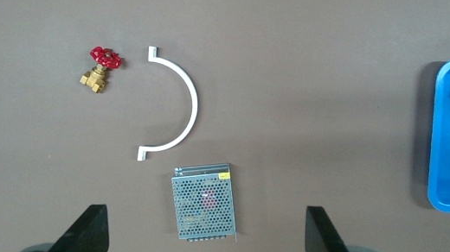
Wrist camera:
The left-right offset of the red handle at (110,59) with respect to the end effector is 18.3 centimetres to the left.
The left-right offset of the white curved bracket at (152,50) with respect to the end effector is 11.6 centimetres to the left.
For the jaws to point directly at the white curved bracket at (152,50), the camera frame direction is up.
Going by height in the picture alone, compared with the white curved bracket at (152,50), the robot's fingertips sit lower.
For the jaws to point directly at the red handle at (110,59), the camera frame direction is up.
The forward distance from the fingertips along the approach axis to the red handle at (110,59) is 39.4 centimetres.
